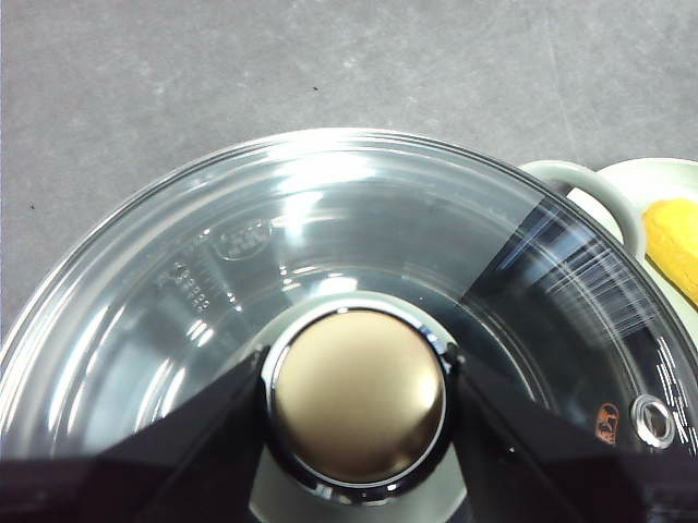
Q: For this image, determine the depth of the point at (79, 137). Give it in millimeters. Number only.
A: 374
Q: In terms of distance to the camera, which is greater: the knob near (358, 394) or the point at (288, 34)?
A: point at (288, 34)
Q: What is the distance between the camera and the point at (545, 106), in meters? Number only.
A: 0.408
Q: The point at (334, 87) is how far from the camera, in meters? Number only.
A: 0.406
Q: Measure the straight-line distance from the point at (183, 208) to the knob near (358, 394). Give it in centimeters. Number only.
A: 10.1
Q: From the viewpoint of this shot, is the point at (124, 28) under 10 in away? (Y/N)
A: N
